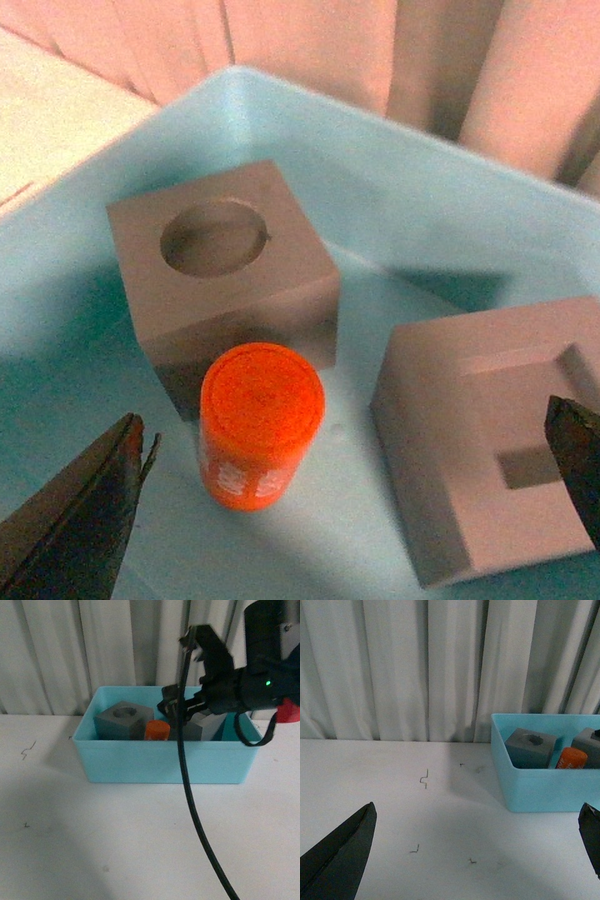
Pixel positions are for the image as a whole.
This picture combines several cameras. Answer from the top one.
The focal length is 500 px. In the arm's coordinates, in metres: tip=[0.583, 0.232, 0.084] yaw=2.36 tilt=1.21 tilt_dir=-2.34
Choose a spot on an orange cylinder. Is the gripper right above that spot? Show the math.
Orange cylinder: at (261, 423)
Where the gripper would land: (310, 576)
Gap right in the image ≈ -0.018 m
Gap up in the image ≈ 0.030 m
Image right, in the arm's axes = (cos(yaw), sin(yaw)) = (cos(2.36), sin(2.36)) = (-0.710, 0.704)
Image up, in the arm's axes = (-sin(yaw), cos(yaw)) = (-0.704, -0.710)
Move = gap right × image right + gap up × image up = -0.018 × (-0.710, 0.704) + 0.030 × (-0.704, -0.710) = (-0.008, -0.034) m
Goal = tip + move = (0.583, 0.232) + (-0.008, -0.034) = (0.575, 0.198) m
Distance to move = √((-0.008)² + (-0.034)²) = 0.035 m
Lined up (within 0.02 m)? 0.035 ≥ 0.02, so no
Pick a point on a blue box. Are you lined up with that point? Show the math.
Blue box: at (410, 164)
Where the gripper would land: (310, 576)
Gap right in the image ≈ 0.054 m
Gap up in the image ≈ 0.177 m
Image right, in the arm's axes = (cos(yaw), sin(yaw)) = (cos(2.36), sin(2.36)) = (-0.710, 0.704)
Image up, in the arm's axes = (-sin(yaw), cos(yaw)) = (-0.704, -0.710)
Move = gap right × image right + gap up × image up = 0.054 × (-0.710, 0.704) + 0.177 × (-0.704, -0.710) = (-0.163, -0.088) m
Goal = tip + move = (0.583, 0.232) + (-0.163, -0.088) = (0.420, 0.144) m
Distance to move = √((-0.163)² + (-0.088)²) = 0.185 m
Lined up (within 0.02 m)? 0.185 ≥ 0.02, so no
